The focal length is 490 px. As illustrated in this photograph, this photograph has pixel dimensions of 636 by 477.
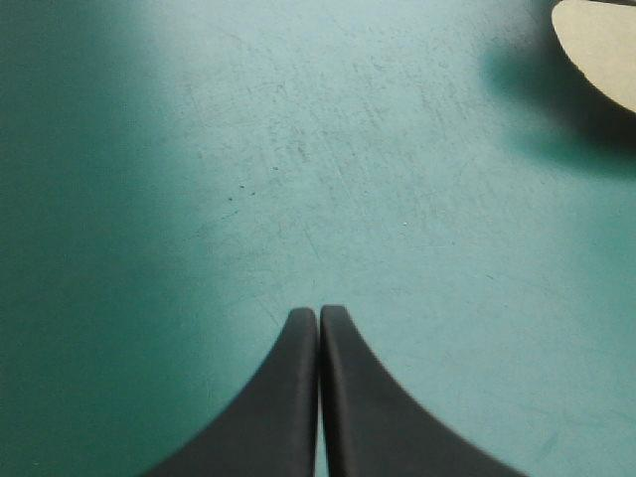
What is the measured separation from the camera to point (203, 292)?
0.977ft

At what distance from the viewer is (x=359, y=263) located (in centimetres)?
31.4

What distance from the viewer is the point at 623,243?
0.330 m

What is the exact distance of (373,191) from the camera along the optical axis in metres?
0.350

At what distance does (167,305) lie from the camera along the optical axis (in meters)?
0.292

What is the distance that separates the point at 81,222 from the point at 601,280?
33.5cm

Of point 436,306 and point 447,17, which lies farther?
point 447,17

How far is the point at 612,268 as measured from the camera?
12.56 inches

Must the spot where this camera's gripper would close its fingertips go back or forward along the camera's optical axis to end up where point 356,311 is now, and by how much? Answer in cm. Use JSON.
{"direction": "forward", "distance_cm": 17.4}

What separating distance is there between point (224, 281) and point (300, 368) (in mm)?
222

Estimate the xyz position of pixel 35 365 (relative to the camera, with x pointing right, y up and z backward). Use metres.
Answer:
(-0.151, -0.082, -0.268)

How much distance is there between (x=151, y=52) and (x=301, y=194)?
0.203 meters

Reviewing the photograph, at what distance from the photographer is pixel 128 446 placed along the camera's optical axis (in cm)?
24.6

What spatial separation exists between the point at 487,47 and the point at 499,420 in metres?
0.331

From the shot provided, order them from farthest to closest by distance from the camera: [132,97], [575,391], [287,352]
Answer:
[132,97]
[575,391]
[287,352]

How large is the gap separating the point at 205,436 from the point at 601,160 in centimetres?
39.1

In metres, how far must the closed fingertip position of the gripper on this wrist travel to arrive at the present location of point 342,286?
0.185

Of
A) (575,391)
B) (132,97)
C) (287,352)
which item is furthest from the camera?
(132,97)

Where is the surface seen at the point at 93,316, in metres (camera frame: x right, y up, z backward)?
(-0.127, -0.059, -0.286)

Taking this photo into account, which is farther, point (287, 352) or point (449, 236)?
point (449, 236)

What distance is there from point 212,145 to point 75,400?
19.2 centimetres

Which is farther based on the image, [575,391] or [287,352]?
[575,391]

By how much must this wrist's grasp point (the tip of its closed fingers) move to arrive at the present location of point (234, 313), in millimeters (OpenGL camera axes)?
(-49, -27, -171)

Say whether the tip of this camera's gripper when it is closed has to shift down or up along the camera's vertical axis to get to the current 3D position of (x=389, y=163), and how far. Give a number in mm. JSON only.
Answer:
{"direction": "up", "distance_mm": 69}

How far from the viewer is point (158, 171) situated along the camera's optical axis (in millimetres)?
353

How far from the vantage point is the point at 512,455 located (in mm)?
252

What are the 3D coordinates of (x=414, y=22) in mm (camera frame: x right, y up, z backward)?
(96, 184, -474)
